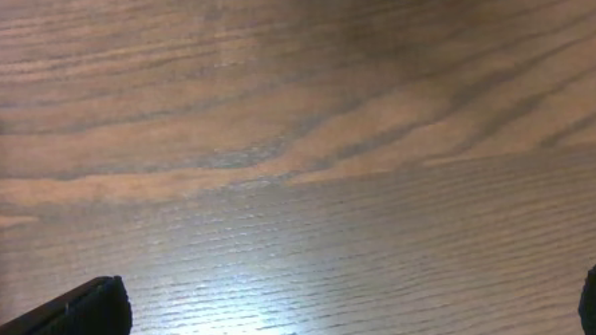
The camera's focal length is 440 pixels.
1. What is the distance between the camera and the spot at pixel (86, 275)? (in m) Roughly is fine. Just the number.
0.25
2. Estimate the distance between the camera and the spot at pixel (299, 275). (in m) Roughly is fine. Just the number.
0.24
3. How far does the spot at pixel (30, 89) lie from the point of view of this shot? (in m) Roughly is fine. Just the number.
0.25
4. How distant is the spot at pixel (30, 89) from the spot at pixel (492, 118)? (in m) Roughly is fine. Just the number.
0.26
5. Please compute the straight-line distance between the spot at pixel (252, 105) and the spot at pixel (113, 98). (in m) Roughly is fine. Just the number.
0.08
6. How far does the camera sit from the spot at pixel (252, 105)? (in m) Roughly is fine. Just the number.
0.24
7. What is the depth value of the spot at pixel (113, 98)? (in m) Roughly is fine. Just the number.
0.25
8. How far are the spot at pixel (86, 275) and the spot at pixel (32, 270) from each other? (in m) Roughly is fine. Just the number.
0.03
